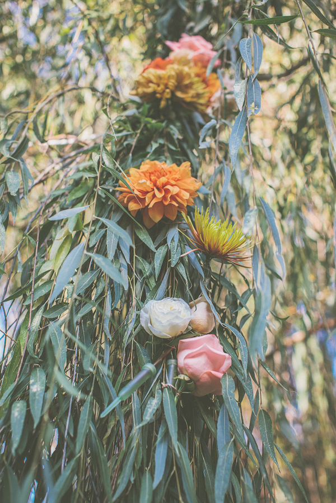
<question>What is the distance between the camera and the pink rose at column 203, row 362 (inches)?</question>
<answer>17.7 in</answer>
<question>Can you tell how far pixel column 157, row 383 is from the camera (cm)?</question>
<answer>45.9 cm</answer>
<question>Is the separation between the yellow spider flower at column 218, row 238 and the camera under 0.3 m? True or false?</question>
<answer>false</answer>
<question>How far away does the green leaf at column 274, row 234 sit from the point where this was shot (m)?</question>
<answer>0.518 m</answer>
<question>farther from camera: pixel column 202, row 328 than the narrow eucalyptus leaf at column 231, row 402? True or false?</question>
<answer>true</answer>
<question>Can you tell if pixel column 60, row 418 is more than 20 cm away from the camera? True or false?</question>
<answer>true</answer>
